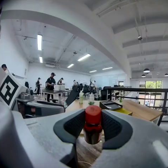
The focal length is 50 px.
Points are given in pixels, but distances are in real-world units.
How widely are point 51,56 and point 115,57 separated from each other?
15.890 feet

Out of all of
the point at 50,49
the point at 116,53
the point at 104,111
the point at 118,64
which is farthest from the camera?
the point at 50,49

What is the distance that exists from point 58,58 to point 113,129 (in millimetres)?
5443

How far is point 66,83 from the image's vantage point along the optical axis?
226.21 inches

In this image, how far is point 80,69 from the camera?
6.16m

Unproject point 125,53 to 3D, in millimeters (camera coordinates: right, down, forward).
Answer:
(3069, -2377, 2951)

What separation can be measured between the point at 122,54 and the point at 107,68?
245.4cm

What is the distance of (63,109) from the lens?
13.6 cm

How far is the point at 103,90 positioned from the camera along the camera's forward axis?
1863 mm

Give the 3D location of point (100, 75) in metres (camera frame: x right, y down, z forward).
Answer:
(1.796, -0.940, 5.583)

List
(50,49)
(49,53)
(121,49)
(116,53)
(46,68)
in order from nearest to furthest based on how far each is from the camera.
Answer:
(116,53) < (121,49) < (50,49) < (49,53) < (46,68)

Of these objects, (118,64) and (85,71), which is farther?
(85,71)

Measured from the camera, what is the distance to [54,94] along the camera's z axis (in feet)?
6.45

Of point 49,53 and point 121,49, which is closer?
point 121,49

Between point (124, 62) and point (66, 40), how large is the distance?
12.203 ft

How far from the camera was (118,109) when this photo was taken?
20.45 inches

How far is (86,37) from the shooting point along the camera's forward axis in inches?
40.07

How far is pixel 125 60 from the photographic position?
298.3 cm

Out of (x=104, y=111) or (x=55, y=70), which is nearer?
(x=104, y=111)

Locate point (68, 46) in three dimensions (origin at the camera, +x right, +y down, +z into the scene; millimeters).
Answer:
(-999, -2249, 2886)

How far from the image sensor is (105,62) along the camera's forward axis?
5010 millimetres

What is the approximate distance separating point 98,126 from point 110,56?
2.16m

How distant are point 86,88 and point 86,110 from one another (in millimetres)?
4669
